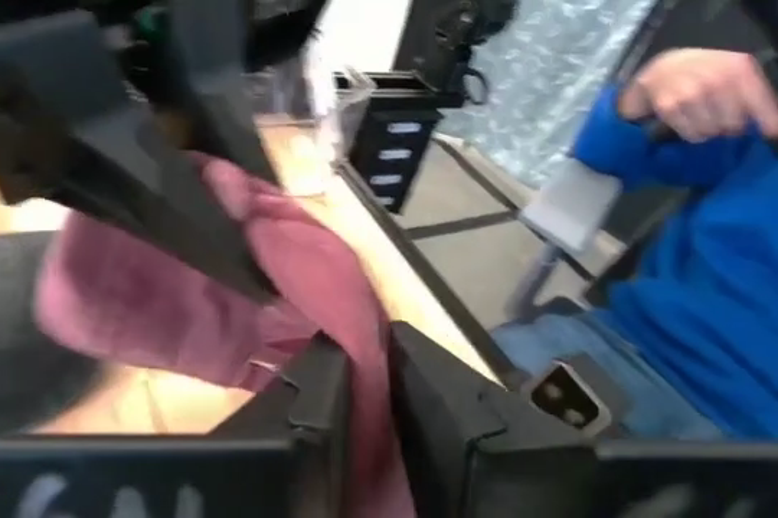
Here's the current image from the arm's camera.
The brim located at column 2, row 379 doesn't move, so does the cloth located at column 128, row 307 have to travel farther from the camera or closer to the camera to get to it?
farther
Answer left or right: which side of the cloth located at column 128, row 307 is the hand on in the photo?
right
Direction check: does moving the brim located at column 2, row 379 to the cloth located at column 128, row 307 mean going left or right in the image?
right
